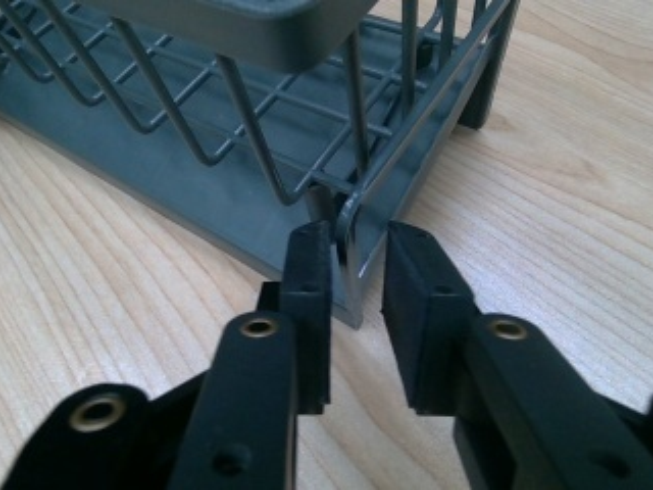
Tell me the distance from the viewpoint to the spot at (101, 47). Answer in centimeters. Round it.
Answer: 19 centimeters
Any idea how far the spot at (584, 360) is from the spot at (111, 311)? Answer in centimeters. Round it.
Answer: 15 centimeters
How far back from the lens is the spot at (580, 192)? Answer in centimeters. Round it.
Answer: 15 centimeters
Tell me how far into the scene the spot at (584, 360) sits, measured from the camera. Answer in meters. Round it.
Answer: 0.13 meters
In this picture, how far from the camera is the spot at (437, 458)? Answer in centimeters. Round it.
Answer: 12 centimeters
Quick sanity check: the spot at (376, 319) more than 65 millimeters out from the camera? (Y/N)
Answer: Y
